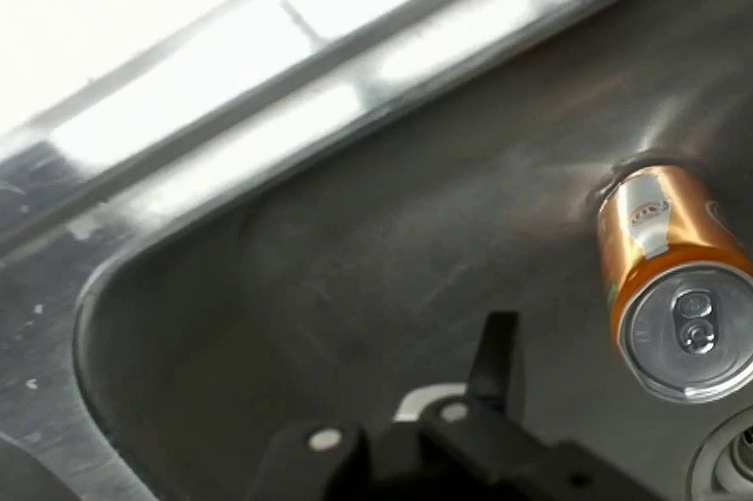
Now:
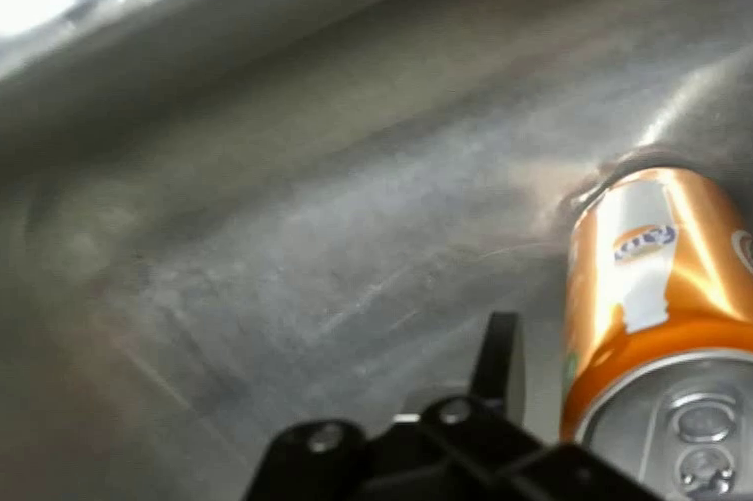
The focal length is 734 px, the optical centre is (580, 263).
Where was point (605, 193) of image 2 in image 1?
[618, 186]
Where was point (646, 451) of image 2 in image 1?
[662, 328]
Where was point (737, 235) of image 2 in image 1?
[708, 203]
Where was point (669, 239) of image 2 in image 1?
[665, 208]
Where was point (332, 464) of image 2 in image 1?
on the gripper
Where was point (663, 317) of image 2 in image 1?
[666, 249]
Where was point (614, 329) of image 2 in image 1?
[638, 259]
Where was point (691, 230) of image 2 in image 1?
[676, 203]
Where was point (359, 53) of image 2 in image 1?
[447, 105]
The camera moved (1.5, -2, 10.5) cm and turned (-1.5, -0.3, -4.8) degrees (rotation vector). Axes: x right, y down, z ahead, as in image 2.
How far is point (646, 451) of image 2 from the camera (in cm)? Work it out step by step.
Match in image 1: (662, 328)
Lens distortion: small
Corrected for the turn = (662, 328) rotated by (1.5, 0.3, 4.8) degrees = (661, 316)
Disparity in y = 316 - 451 = -135 px
Pixels from centre = 316 - 263 = 53 px
Depth = (focal length * move down - pixels from centre * move ahead) / disparity = (734 * (-2) - 53 * 10.5) / (-135) = (-1468 - 556.5) / (-135) = -2024.5 / (-135) = 15.0 cm
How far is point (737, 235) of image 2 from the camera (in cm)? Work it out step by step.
Match in image 1: (708, 203)
Lens distortion: small
Corrected for the turn = (708, 203) rotated by (1.5, 0.3, 4.8) degrees = (718, 195)
Disparity in y = 195 - 235 = -40 px
Pixels from centre = 195 - 263 = -68 px
Depth = (focal length * move down - pixels from centre * move ahead) / disparity = (734 * (-2) - (-68) * 10.5) / (-40) = (-1468 - (-714)) / (-40) = -754 / (-40) = 18.9 cm
